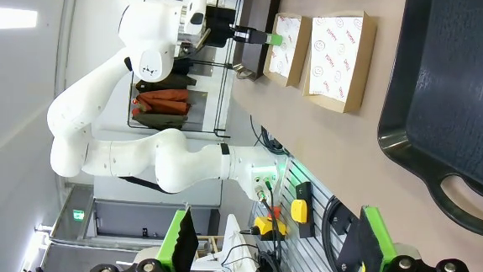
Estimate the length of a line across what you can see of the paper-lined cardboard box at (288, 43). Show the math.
Physical size ~ 15.0 cm
Edges: (279, 84), (296, 15)
Apparent size = sqrt((296 - 279)**2 + (84 - 15)**2) = 71 px
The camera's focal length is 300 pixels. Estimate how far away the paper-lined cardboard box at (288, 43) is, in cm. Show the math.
Depth = focal length * physical size / apparent size = 300 * 15.0 / 71 = 63.4 cm
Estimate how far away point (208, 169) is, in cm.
92.6
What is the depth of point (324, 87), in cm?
49.2
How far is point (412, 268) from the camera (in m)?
0.092
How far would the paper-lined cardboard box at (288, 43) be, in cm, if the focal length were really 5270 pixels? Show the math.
Depth = focal length * physical size / apparent size = 5270 * 15.0 / 71 = 1113.4 cm
